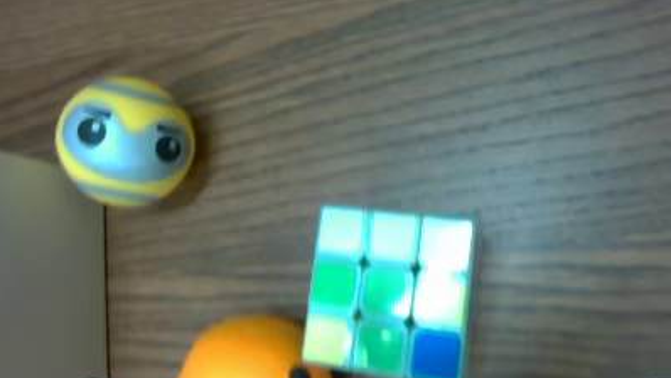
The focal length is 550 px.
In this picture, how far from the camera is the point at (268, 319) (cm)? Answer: 22 centimeters.
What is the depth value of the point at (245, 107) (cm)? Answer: 28 centimeters.
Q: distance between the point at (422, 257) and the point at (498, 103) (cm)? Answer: 9 centimeters.
